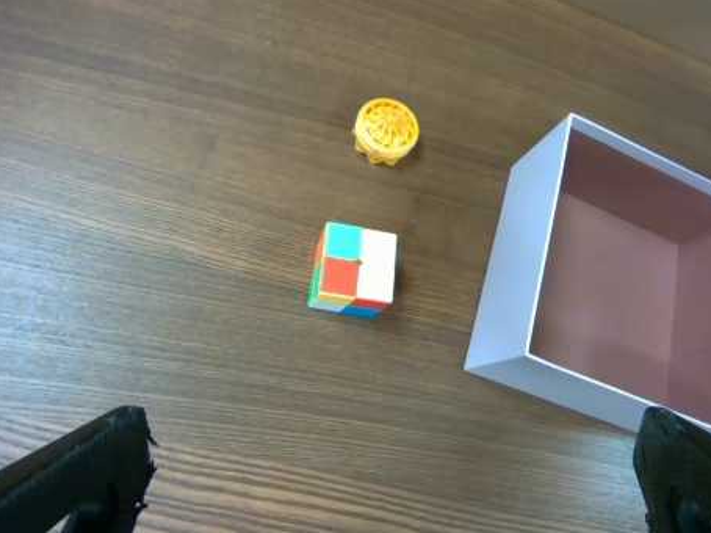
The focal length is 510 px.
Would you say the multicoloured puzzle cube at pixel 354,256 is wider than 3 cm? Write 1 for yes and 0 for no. 1
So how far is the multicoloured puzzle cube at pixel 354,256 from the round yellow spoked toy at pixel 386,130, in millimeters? 123
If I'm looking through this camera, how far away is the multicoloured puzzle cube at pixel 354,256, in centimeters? 33.8
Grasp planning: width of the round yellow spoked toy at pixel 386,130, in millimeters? 54
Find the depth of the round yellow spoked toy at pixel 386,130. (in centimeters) 40.7
